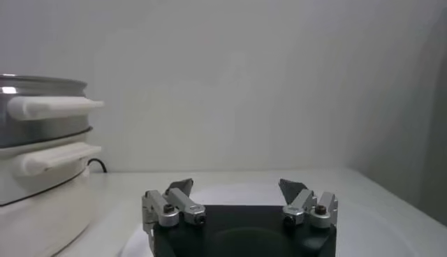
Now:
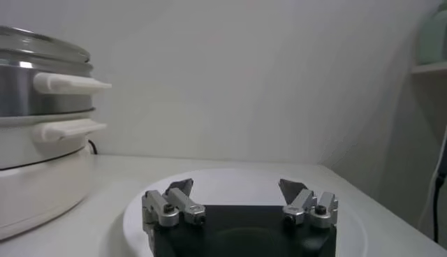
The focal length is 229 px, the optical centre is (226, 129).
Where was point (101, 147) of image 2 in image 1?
[110, 165]
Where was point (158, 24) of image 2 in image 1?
[159, 32]
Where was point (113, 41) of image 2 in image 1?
[114, 54]
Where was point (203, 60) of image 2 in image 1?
[209, 65]
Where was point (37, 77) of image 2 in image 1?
[11, 104]
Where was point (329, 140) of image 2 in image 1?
[355, 140]
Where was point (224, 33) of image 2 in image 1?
[229, 34]
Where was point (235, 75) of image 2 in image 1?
[244, 78]
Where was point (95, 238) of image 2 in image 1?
out of view
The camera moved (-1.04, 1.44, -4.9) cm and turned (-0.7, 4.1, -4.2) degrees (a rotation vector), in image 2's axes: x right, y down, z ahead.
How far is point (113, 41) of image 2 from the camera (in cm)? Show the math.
Same point in image 1: (114, 54)
Lens distortion: small
Corrected for the turn = (114, 54) rotated by (0.7, -4.1, 4.2) degrees = (99, 39)
Parallax in x = 99 − 113 = -14 px
Pixels from centre = 99 − 226 = -127 px
Depth = (focal length × move right − pixels from centre × move ahead) ÷ parallax = (229 × (-1.04) − (-127) × (-4.9)) ÷ (-14) = (-238.16 − 622.3) ÷ (-14) = -860.46 ÷ (-14) = 61.5 cm
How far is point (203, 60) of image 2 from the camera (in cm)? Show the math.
Same point in image 1: (209, 65)
Lens distortion: small
Corrected for the turn = (209, 65) rotated by (0.7, -4.1, 4.2) degrees = (197, 60)
Parallax in x = 197 − 203 = -6 px, too small to triangulate
Depth ≈ 61.3 cm
